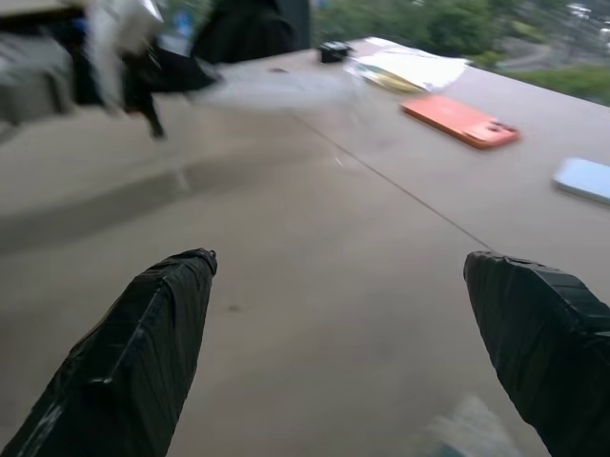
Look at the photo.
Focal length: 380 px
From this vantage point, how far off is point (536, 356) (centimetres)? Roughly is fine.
7 centimetres
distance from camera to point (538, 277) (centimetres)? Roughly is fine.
7 centimetres
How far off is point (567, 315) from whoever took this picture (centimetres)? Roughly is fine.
6 centimetres
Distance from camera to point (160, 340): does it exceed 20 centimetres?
no
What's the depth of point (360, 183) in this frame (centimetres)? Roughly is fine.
39 centimetres
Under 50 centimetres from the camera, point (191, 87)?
yes
